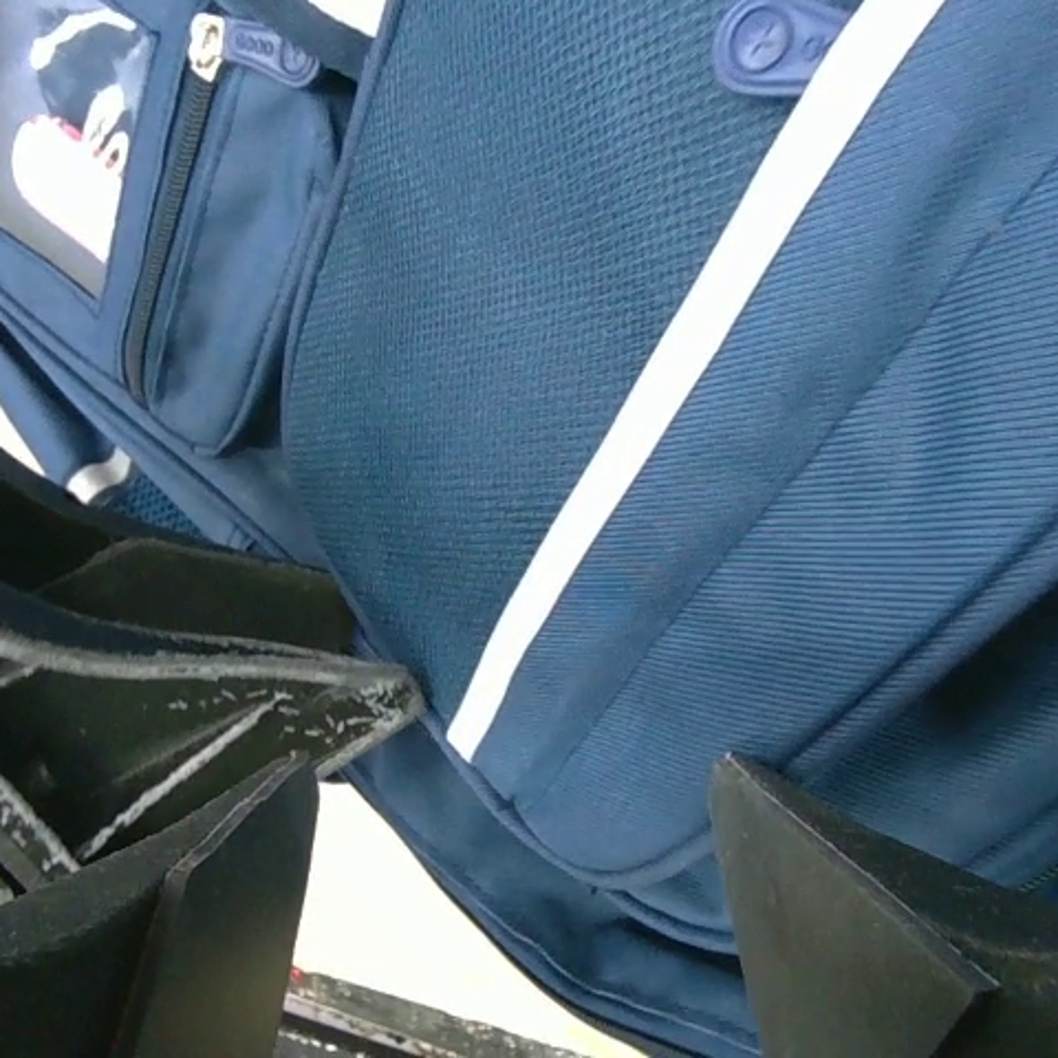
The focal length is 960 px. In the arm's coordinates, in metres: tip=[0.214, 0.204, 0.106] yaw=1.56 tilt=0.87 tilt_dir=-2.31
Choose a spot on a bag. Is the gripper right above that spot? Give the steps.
Bag: at (858, 430)
Spot straight below the gripper: (655, 705)
Offset right in the image ~ 0.036 m
Offset up in the image ~ 0.052 m
Image right, in the arm's axes = (cos(yaw), sin(yaw)) = (cos(1.56), sin(1.56)) = (0.011, 1.000)
Image up, in the arm's axes = (-sin(yaw), cos(yaw)) = (-1.000, 0.011)
Move = offset right * image right + offset up * image up = 0.036 * (0.011, 1.000) + 0.052 * (-1.000, 0.011) = (-0.052, 0.037) m
Goal = tip + move = (0.214, 0.204) + (-0.052, 0.037) = (0.162, 0.241) m
Length of the move = sqrt((-0.052)**2 + 0.037**2) = 0.064 m
Lined up (within 0.02 m)? 0.064 >= 0.02, so no
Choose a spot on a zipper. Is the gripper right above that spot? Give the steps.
Zipper: at (228, 42)
Spot straight below the gripper: (655, 705)
Offset right in the image ~ -0.120 m
Offset up in the image ~ 0.135 m
Image right, in the arm's axes = (cos(yaw), sin(yaw)) = (cos(1.56), sin(1.56)) = (0.011, 1.000)
Image up, in the arm's axes = (-sin(yaw), cos(yaw)) = (-1.000, 0.011)
Move = offset right * image right + offset up * image up = -0.120 * (0.011, 1.000) + 0.135 * (-1.000, 0.011) = (-0.136, -0.119) m
Goal = tip + move = (0.214, 0.204) + (-0.136, -0.119) = (0.078, 0.085) m
Length of the move = sqrt((-0.136)**2 + (-0.119)**2) = 0.181 m
Lined up (within 0.02 m)? 0.181 >= 0.02, so no
